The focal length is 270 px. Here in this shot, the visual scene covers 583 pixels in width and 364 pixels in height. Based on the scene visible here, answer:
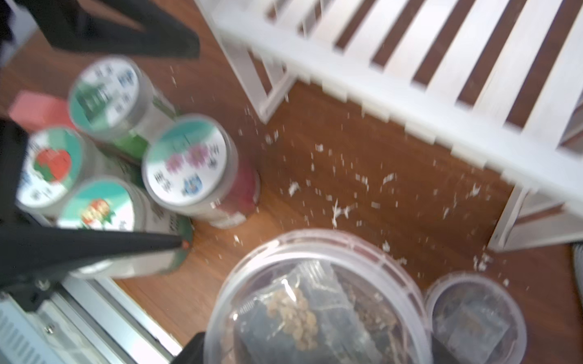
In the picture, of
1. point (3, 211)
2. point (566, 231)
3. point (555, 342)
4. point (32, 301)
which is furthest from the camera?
point (32, 301)

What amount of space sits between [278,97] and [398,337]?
312 millimetres

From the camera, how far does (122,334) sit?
0.310 metres

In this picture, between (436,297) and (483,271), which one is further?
(483,271)

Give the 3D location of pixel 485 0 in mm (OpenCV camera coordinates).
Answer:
(147, -128, 205)

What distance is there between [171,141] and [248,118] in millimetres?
126

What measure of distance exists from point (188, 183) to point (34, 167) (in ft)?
0.558

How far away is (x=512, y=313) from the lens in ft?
0.627

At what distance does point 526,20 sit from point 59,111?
1.736 feet

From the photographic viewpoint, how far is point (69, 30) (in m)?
0.152

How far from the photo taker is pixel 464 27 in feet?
0.658

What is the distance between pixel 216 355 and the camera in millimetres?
86

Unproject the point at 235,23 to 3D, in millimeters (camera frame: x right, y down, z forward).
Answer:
(-43, -116, 223)

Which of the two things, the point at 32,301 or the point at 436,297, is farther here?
the point at 32,301

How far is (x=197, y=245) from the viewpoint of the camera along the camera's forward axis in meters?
0.325

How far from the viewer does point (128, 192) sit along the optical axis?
0.253m

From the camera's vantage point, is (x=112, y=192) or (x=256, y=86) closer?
(x=112, y=192)

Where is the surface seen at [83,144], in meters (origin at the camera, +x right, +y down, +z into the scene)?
(-0.205, -0.034, 0.282)

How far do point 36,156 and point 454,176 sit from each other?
1.419 feet

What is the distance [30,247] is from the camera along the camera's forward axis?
9.5cm

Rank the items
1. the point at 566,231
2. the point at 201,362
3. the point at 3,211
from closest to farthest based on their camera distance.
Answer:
the point at 201,362, the point at 3,211, the point at 566,231

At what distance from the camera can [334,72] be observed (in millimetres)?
194

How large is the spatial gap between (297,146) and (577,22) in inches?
9.97
